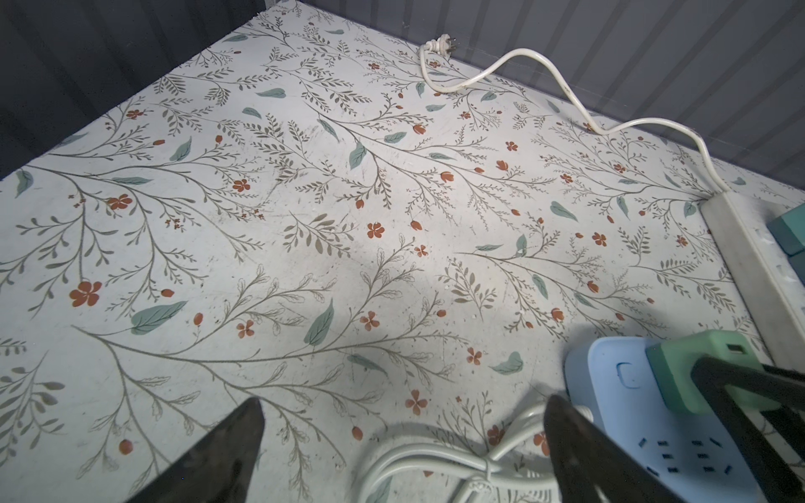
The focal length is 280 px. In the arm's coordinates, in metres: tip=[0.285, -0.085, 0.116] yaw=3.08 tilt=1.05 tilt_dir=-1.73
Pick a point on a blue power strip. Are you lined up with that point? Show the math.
Blue power strip: at (619, 392)
Spot straight below the gripper: (373, 431)
Gap right in the image ≈ 0.162 m
Gap up in the image ≈ 0.019 m
Image right, in the arm's axes = (cos(yaw), sin(yaw)) = (cos(3.08), sin(3.08)) = (-0.998, 0.062)
Image up, in the arm's axes = (-sin(yaw), cos(yaw)) = (-0.062, -0.998)
Move = gap right * image right + gap up * image up = 0.162 * (-0.998, 0.062) + 0.019 * (-0.062, -0.998) = (-0.163, -0.009) m
Goal = tip + move = (0.285, -0.085) + (-0.163, -0.009) = (0.122, -0.094) m
Distance to move = sqrt((-0.163)^2 + (-0.009)^2) = 0.163 m
Lined up (within 0.02 m)? 0.163 >= 0.02, so no
